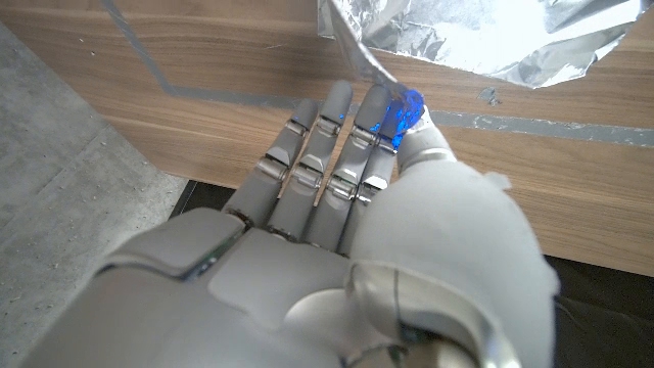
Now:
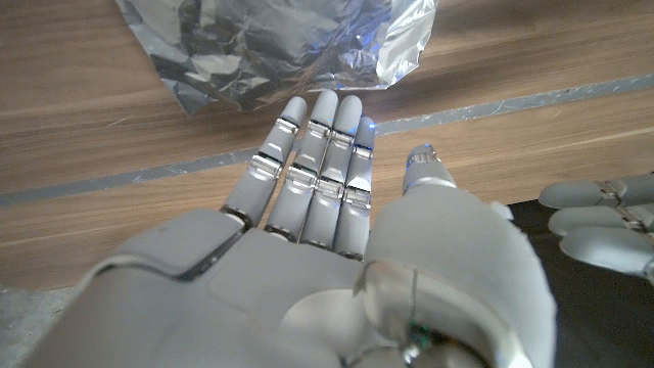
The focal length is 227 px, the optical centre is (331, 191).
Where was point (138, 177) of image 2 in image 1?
[266, 102]
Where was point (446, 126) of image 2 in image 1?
[595, 145]
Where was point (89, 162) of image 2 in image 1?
[238, 76]
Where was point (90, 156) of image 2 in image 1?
[241, 72]
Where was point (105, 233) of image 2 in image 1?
[222, 143]
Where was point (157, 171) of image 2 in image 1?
[282, 101]
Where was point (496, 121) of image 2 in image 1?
out of view
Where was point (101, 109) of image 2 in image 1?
[267, 31]
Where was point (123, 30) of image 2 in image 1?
out of view
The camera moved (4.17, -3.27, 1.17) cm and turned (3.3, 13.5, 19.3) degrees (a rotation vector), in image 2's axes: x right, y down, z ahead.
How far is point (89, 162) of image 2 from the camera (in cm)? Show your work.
In image 1: (238, 76)
Lens distortion: small, but non-square pixels can throw off triangulation
Depth ≈ 24.1 cm
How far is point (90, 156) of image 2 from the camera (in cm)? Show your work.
In image 1: (241, 72)
Lens distortion: small, but non-square pixels can throw off triangulation
Depth ≈ 23.6 cm
